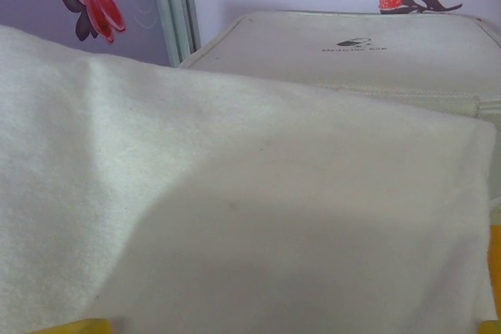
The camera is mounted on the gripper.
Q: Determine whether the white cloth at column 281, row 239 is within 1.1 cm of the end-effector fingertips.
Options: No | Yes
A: No
